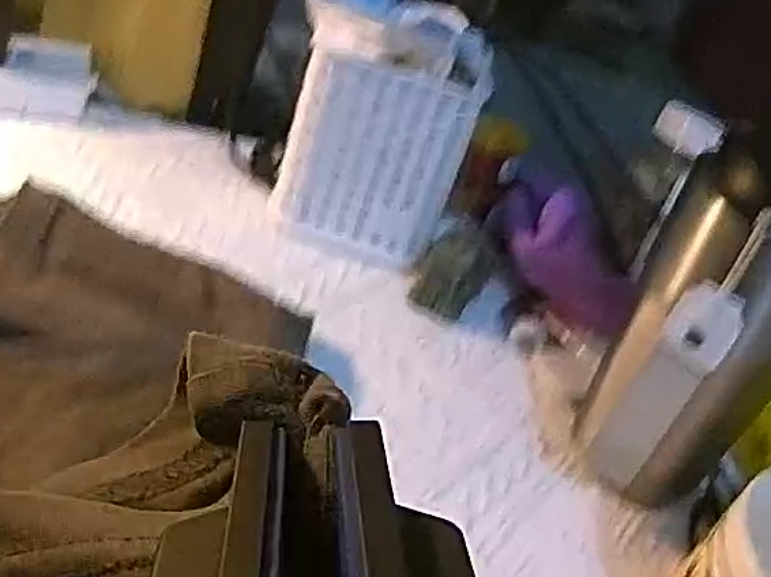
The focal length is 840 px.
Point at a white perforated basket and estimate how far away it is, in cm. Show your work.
Location: (378, 143)
Edges: (295, 111), (462, 159)
Apparent size = sqrt((462 - 295)**2 + (159 - 111)**2) = 174 px
Physical size ~ 9.4 cm
Distance = focal length * physical size / apparent size = 840 * 9.4 / 174 = 45.4 cm
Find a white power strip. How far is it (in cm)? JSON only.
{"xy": [44, 82], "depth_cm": 51.3}
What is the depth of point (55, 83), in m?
0.516
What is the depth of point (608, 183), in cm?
48.2
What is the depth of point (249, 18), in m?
0.519
